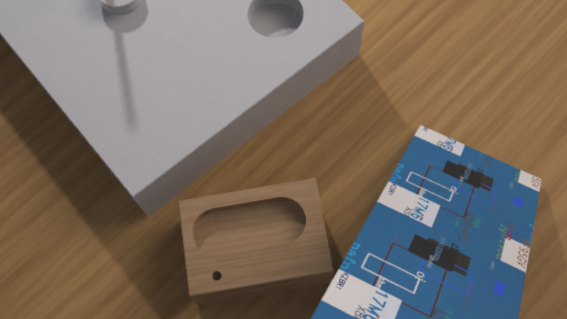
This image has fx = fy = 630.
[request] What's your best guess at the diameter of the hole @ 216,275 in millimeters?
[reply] 5
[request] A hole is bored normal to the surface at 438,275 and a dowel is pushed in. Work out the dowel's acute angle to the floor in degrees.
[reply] 54
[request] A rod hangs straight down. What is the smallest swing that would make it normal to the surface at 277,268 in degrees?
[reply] 0
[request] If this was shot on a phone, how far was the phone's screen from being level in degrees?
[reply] 23
